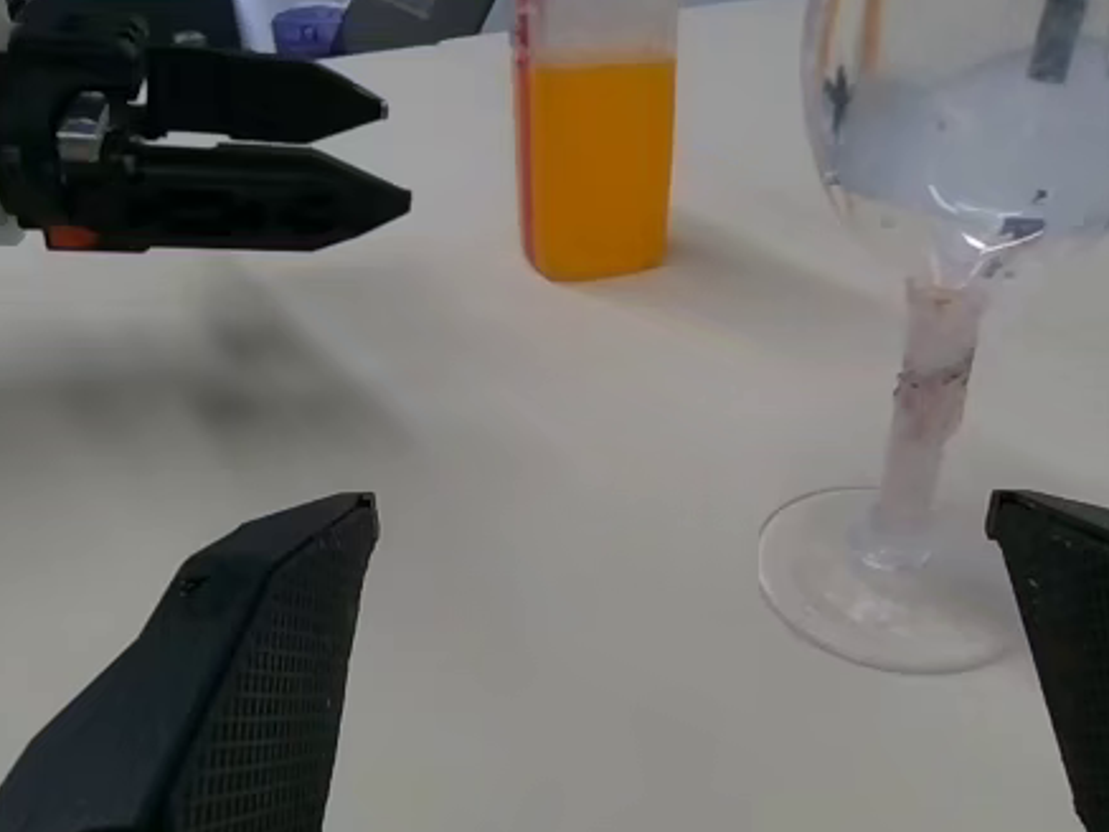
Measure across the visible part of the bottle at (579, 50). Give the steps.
True size: about 6.0 cm
Edges: (516, 50), (676, 50)
Size in the image = 676 - 516 = 160 px
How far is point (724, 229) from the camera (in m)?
0.439
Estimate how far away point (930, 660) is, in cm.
22.2
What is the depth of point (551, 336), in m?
0.358
